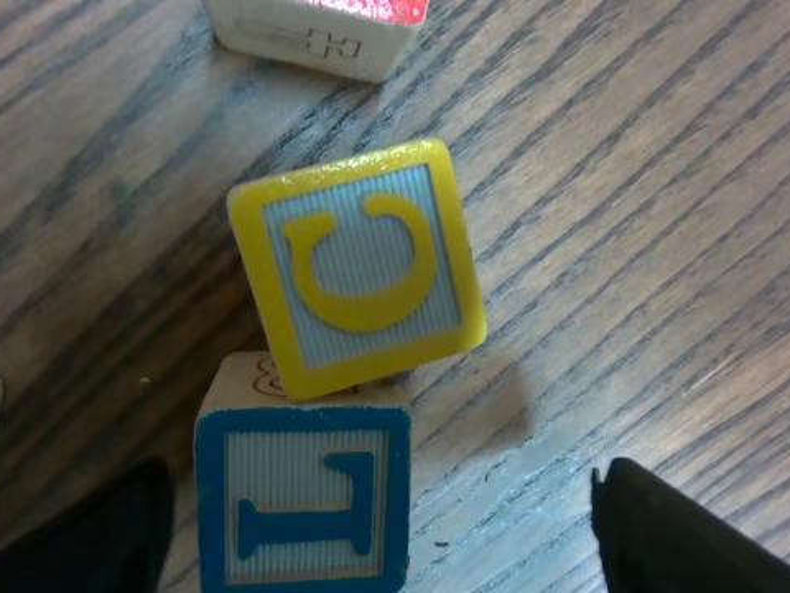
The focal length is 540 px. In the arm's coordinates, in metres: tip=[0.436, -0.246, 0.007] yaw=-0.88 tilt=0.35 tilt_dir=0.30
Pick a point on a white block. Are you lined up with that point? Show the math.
White block: at (346, 38)
Where the gripper would land: (374, 486)
Offset right in the image ≈ -0.006 m
Offset up in the image ≈ 0.073 m
Image right, in the arm's axes = (cos(yaw), sin(yaw)) = (cos(-0.88), sin(-0.88)) = (0.637, -0.771)
Image up, in the arm's axes = (-sin(yaw), cos(yaw)) = (0.771, 0.637)
Move = offset right × image right + offset up × image up = -0.006 × (0.637, -0.771) + 0.073 × (0.771, 0.637) = (0.052, 0.051) m
Target = tip + move = (0.436, -0.246) + (0.052, 0.051) = (0.488, -0.195) m
Distance to move = √(0.052² + 0.051²) = 0.073 m
Lined up (within 0.02 m)? 0.073 ≥ 0.02, so no
